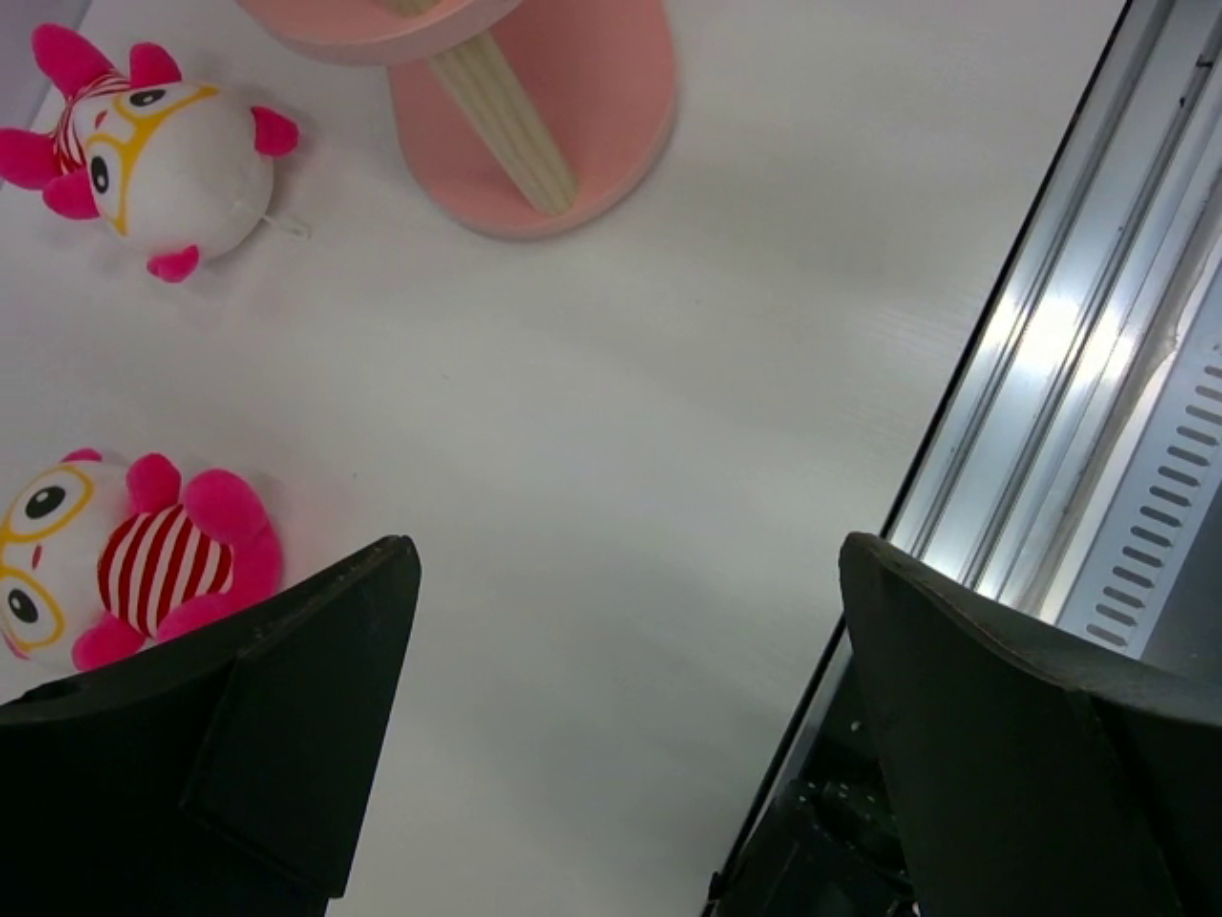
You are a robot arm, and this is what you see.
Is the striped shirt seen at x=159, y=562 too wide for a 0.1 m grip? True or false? False.
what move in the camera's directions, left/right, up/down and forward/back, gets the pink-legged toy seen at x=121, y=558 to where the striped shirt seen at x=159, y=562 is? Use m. 0.022 to the right; 0.002 down; 0.000 forward
